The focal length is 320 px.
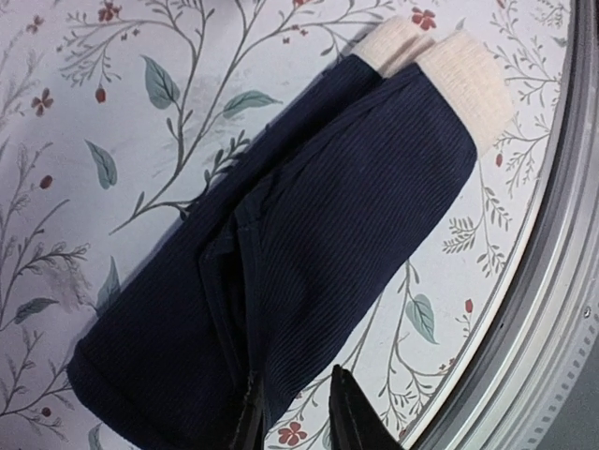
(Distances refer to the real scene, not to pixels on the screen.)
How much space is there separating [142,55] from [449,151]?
148 mm

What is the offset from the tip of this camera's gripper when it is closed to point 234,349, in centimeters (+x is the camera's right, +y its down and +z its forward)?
(-2.7, 0.3, 3.3)

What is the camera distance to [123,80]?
0.126 metres

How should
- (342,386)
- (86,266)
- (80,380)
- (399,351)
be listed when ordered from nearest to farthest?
1. (342,386)
2. (80,380)
3. (86,266)
4. (399,351)

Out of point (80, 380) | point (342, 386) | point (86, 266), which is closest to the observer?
point (342, 386)

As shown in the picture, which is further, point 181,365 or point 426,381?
point 426,381

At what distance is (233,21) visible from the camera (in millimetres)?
135

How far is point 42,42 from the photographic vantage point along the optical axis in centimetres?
11.6

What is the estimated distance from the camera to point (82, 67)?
0.122 meters

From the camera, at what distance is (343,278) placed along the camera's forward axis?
0.397ft

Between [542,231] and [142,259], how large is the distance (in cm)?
26.1

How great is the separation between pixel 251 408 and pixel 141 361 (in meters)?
0.071

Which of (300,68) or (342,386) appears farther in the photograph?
(300,68)

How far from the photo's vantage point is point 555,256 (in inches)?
6.81

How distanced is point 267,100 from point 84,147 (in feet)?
0.293

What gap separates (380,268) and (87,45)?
0.178 m

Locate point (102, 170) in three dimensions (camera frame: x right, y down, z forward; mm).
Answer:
(-89, -23, 126)

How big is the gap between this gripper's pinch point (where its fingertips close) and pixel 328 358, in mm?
36

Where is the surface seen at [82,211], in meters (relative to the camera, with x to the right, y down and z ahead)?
(-0.099, -0.004, 0.125)

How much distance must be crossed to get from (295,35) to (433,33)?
8.4 centimetres

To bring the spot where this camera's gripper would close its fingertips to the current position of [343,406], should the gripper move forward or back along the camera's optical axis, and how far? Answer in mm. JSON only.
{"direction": "back", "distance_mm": 21}

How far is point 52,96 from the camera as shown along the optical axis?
0.120 meters

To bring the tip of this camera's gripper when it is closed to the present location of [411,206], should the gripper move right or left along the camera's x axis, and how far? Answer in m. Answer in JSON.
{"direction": "right", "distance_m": 0.047}

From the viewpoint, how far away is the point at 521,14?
0.555 ft

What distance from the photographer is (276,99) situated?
0.457 ft

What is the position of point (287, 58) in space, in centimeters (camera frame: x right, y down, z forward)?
(-0.4, -7.7, 14.0)
